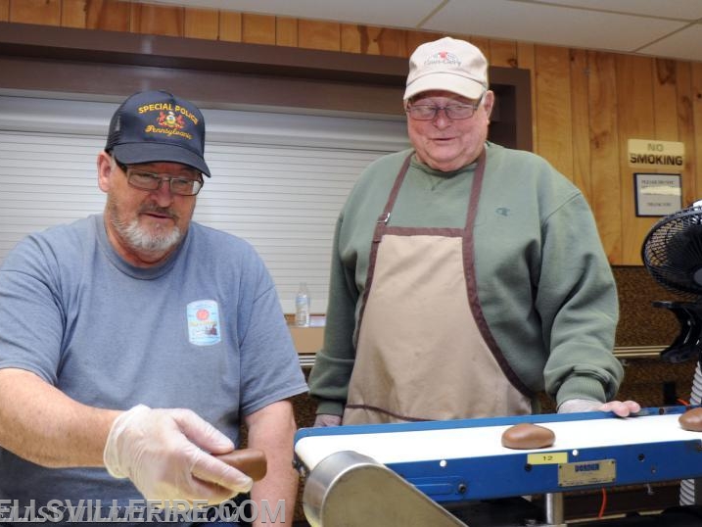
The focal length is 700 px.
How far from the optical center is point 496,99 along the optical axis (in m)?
3.88

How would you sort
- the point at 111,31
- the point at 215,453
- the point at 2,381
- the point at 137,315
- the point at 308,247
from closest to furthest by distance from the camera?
the point at 215,453, the point at 2,381, the point at 137,315, the point at 111,31, the point at 308,247

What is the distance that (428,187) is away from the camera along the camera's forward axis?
180cm

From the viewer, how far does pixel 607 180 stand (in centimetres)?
396

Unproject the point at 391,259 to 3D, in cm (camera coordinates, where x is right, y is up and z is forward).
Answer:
(10, 1, 173)

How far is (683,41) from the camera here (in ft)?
12.6

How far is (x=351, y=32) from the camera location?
142 inches

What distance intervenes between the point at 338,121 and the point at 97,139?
4.11ft

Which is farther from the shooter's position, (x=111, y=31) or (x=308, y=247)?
(x=308, y=247)

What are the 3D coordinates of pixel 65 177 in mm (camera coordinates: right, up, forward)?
(-1423, 426, 3505)

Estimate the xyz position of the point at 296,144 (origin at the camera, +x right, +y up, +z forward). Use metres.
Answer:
(-0.30, 0.64, 3.79)

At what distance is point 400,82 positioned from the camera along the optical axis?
375 centimetres

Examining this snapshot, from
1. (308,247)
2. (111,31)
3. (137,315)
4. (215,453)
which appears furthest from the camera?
(308,247)

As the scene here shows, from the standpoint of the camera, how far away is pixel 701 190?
416 cm

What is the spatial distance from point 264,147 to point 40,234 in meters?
2.36

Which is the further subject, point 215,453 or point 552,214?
point 552,214

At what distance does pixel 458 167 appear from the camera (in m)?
1.78

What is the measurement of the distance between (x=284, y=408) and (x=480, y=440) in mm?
589

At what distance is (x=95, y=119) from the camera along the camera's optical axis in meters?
3.50

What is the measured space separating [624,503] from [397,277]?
2.74 metres

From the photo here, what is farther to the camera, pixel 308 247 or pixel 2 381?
pixel 308 247

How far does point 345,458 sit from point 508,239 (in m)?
0.90

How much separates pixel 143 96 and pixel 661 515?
4.32ft
